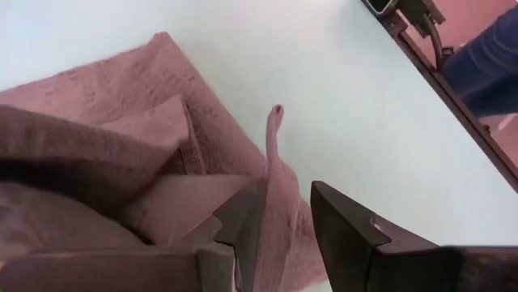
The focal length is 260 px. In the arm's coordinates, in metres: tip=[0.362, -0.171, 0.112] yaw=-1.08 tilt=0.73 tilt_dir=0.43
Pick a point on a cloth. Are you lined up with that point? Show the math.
Cloth: pixel (105, 117)
Where the gripper would land, going straight down: (268, 222)
Offset right in the picture ≈ -0.128 m
Offset up in the picture ≈ 0.076 m
Picture right, in the arm's axes = (cos(yaw), sin(yaw)) = (cos(-1.08), sin(-1.08)) = (0.471, -0.882)
Picture up, in the arm's axes = (-sin(yaw), cos(yaw)) = (0.882, 0.471)
Move = offset right × picture right + offset up × picture up = -0.128 × (0.471, -0.882) + 0.076 × (0.882, 0.471) = (0.007, 0.149) m
Target = tip + move = (0.362, -0.171) + (0.007, 0.149) = (0.369, -0.022) m
Length of the move = √(0.007² + 0.149²) = 0.149 m
Lined up (within 0.02 m)? 0.149 ≥ 0.02, so no
